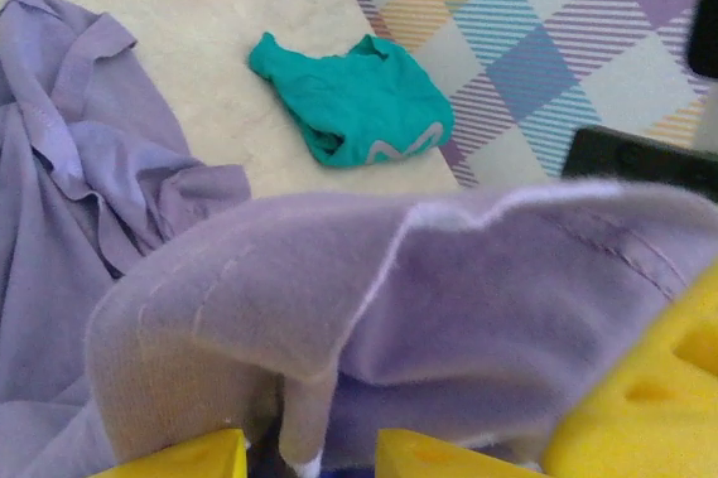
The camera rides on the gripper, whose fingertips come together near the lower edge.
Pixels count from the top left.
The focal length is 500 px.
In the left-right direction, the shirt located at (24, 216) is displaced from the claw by 16.2 centimetres to the left.
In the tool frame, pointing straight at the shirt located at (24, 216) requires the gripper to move down.
